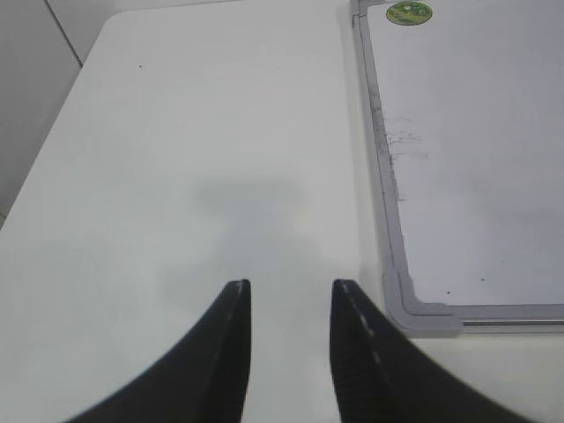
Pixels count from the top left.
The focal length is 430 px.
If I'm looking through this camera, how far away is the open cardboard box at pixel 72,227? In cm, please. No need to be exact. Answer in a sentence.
No open cardboard box in view, so I can't say.
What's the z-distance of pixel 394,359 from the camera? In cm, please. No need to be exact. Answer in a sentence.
It's 8 cm away.
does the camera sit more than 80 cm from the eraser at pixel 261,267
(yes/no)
I can't tell, because I don't see any eraser.
